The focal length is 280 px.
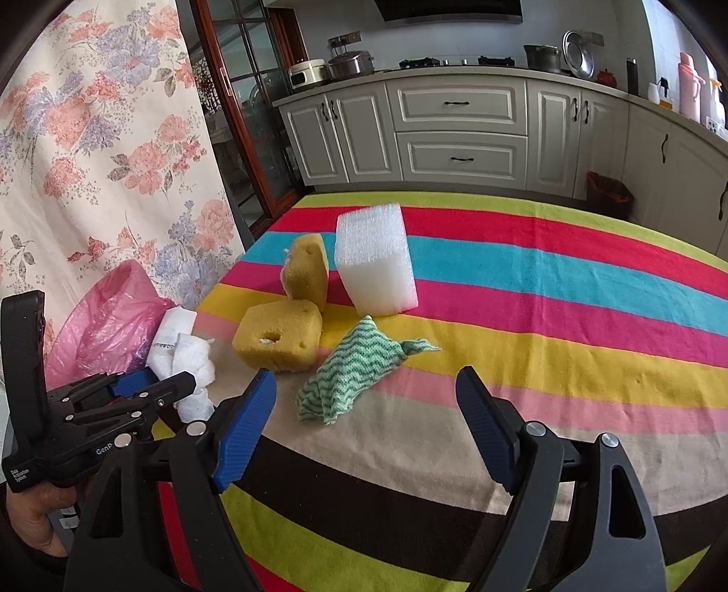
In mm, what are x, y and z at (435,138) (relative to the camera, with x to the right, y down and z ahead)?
(387, -898, 1338)

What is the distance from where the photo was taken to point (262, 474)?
0.512ft

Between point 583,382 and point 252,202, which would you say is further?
point 252,202

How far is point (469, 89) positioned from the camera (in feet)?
3.424

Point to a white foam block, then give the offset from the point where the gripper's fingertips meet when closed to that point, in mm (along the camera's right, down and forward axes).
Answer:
(376, 260), offset (6, -63, 57)

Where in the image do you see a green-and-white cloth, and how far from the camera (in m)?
(355, 369), 0.166 m

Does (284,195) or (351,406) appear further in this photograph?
(284,195)

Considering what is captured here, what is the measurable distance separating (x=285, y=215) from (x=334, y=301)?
9.08 inches

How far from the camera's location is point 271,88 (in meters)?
1.597

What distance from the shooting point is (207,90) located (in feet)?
4.041

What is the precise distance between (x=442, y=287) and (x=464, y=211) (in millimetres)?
134

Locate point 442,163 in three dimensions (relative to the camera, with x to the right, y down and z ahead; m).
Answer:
(0.440, -0.787, 1.432)

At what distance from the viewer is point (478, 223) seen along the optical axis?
0.959ft

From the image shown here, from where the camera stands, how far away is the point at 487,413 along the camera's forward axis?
83 mm

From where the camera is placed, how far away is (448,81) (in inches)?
41.75

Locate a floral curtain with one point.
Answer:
(91,150)

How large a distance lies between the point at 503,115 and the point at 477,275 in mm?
1382

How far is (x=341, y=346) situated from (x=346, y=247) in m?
0.071

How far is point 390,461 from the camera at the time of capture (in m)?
0.149

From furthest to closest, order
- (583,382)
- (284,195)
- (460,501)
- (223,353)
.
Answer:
(284,195)
(223,353)
(583,382)
(460,501)
